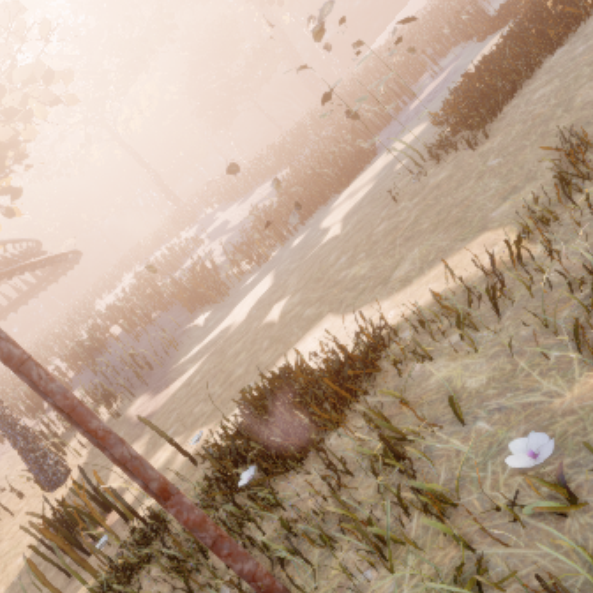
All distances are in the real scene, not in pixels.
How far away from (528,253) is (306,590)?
12.7ft

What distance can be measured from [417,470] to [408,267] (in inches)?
169

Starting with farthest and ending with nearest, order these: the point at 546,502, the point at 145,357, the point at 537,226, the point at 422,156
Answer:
1. the point at 145,357
2. the point at 422,156
3. the point at 537,226
4. the point at 546,502

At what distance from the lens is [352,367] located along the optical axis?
5990 millimetres

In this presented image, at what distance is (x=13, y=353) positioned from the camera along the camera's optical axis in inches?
135

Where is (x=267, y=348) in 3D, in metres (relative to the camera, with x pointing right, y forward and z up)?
(-0.62, 10.47, -0.98)

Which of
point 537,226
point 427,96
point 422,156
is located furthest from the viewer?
point 427,96

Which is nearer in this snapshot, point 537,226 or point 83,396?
point 537,226

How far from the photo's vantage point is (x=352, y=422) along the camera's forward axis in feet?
17.5

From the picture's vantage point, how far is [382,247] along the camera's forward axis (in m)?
9.74

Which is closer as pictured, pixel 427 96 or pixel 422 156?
pixel 422 156

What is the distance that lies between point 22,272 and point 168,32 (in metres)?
30.9

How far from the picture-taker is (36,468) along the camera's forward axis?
1441 centimetres

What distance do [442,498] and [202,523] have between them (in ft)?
5.17

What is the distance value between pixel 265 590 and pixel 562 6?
43.6 ft

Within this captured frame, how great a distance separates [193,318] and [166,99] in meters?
57.5

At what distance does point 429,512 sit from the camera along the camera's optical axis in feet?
11.2

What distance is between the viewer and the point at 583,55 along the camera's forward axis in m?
9.48

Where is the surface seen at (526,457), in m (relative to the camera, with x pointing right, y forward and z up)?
(1.12, 3.06, -0.82)

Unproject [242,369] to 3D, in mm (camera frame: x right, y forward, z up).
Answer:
(-1102, 10736, -1416)

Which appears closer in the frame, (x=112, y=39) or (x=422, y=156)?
(x=422, y=156)

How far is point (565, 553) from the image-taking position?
9.69 ft

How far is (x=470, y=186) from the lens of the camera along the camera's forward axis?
29.1ft
